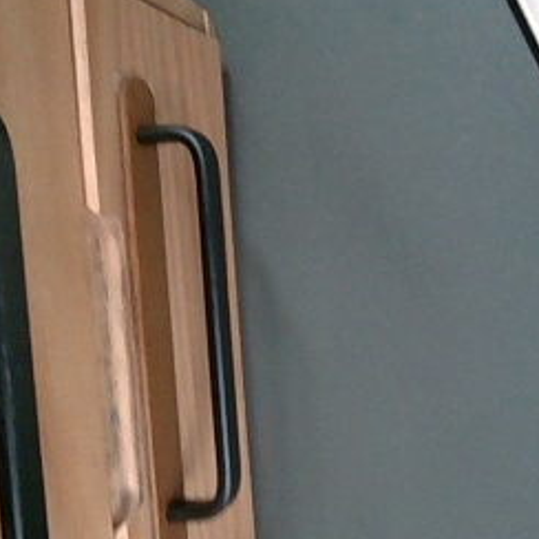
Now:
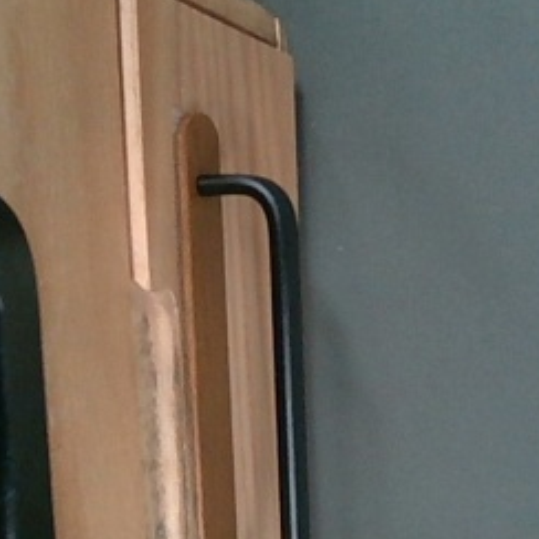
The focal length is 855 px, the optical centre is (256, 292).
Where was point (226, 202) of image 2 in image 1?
[162, 152]
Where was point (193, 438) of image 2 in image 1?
[139, 341]
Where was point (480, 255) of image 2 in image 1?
[382, 205]
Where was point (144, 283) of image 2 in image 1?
[95, 209]
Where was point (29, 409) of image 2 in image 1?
[12, 248]
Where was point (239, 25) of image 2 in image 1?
[171, 13]
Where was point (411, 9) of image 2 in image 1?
[317, 1]
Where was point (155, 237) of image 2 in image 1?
[103, 173]
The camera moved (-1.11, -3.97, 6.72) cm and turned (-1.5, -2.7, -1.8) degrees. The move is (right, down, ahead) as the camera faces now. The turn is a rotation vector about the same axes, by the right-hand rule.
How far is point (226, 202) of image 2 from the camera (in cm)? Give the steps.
Match in image 1: (162, 152)
Lens distortion: small
With the camera's turn undone = (162, 152) rotated by (1.5, 2.7, 1.8) degrees = (207, 127)
Shift in y = 127 - 202 = -75 px
Pixels from centre = 127 - 292 = -165 px
Depth = (focal length * move down - pixels from centre * move ahead) / shift = (855 * (-3.97) - (-165) * 6.72) / (-75) = (-3394.35 - (-1108.8)) / (-75) = -2285.55 / (-75) = 30.5 cm
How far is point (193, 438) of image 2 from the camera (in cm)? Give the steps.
Match in image 1: (139, 341)
Lens distortion: small
With the camera's turn undone = (139, 341) rotated by (1.5, 2.7, 1.8) degrees = (179, 315)
Shift in y = 315 - 438 = -123 px
Pixels from centre = 315 - 292 = 23 px
Depth = (focal length * move down - pixels from centre * move ahead) / shift = (855 * (-3.97) - 23 * 6.72) / (-123) = (-3394.35 - 154.56) / (-123) = -3548.91 / (-123) = 28.9 cm
